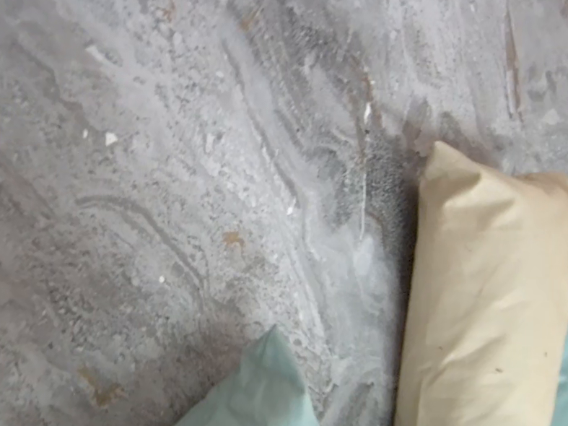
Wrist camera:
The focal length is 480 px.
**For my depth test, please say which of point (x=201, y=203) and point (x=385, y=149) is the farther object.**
Point (x=385, y=149)

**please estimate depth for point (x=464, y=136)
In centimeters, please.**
25 centimetres

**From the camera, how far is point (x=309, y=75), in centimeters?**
19 centimetres

